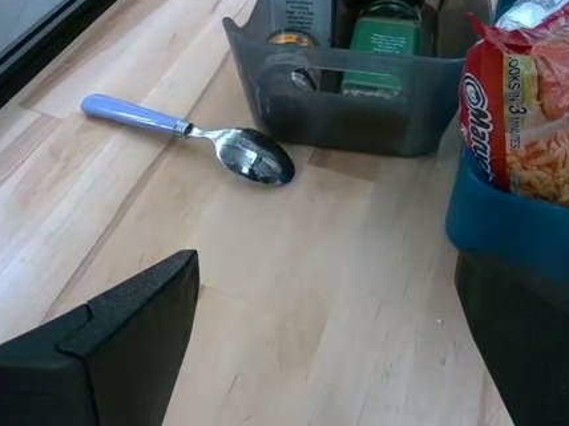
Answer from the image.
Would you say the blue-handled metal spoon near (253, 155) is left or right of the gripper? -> left
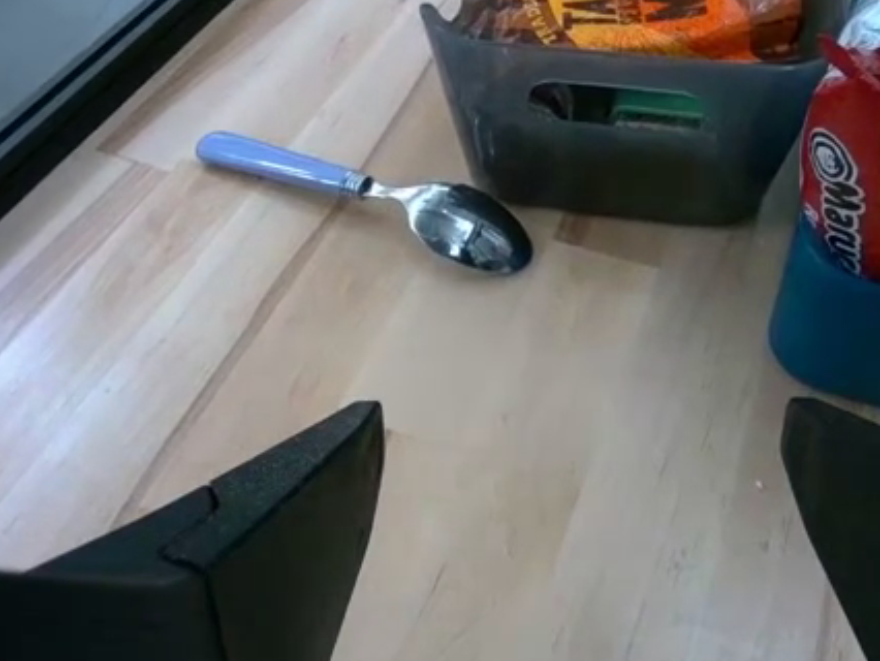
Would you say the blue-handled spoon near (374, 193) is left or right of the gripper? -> left
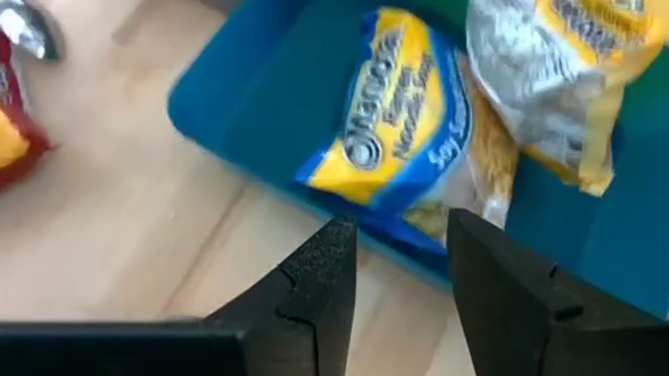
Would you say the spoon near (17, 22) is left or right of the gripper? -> left
